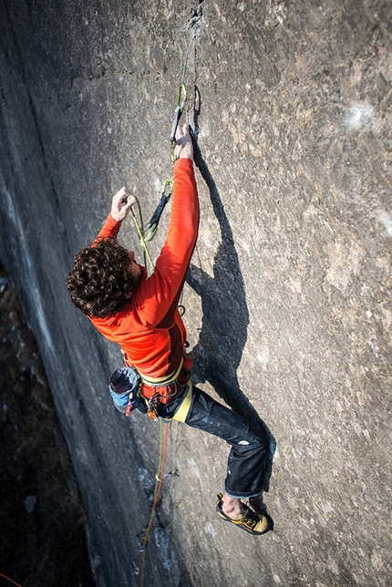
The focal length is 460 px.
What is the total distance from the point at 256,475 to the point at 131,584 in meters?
2.52

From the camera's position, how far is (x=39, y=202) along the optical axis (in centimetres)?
392

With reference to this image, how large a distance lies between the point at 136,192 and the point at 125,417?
1911mm

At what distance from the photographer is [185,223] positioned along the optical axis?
1686mm

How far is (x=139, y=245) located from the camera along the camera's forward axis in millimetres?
2760

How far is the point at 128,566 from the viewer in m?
4.00

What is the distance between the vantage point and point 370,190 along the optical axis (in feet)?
4.43

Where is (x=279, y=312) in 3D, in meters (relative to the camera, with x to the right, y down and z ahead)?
(0.33, 0.07, 1.84)

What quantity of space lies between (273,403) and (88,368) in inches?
91.3

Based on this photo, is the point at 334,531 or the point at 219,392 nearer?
the point at 334,531

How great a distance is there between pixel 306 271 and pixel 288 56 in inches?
27.5

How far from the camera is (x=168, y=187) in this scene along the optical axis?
2.29m

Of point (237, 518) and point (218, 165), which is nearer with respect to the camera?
point (218, 165)

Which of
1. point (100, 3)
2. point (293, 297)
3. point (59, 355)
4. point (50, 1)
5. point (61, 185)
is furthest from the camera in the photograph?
point (59, 355)

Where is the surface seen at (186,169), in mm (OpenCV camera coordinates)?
(-38, -489, 1819)

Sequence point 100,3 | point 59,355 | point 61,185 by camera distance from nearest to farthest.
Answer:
1. point 100,3
2. point 61,185
3. point 59,355

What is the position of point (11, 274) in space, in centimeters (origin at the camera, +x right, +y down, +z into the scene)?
(-237, -24, 589)

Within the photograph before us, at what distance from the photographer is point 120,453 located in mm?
3863

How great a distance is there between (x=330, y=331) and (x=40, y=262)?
135 inches

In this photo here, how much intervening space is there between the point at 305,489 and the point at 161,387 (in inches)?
30.9

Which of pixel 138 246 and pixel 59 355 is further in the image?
pixel 59 355

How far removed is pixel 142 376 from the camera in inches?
83.6

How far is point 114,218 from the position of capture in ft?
6.70
